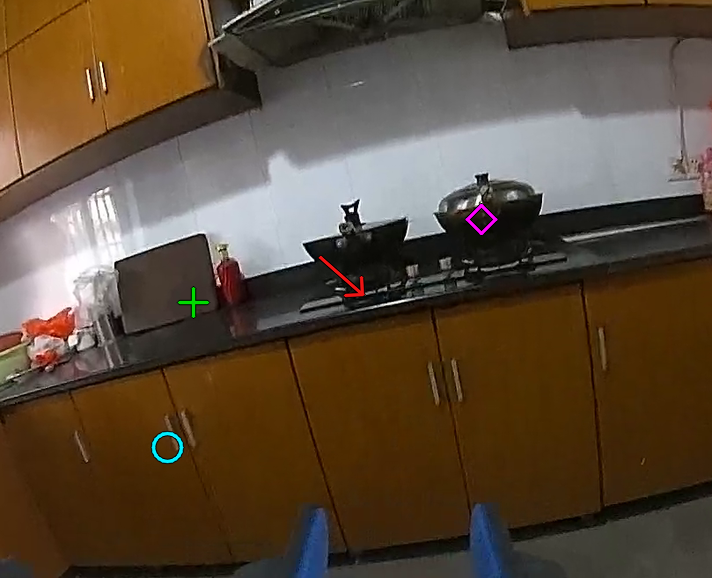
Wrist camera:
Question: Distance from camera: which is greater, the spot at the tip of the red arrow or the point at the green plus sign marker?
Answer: The point at the green plus sign marker

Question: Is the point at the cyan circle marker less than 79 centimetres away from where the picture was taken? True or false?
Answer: False

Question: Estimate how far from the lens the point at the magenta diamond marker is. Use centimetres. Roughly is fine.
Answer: 147 centimetres

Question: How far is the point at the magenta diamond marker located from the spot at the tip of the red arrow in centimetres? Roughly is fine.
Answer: 39 centimetres

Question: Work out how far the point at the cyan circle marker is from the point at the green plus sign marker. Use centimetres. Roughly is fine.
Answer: 62 centimetres

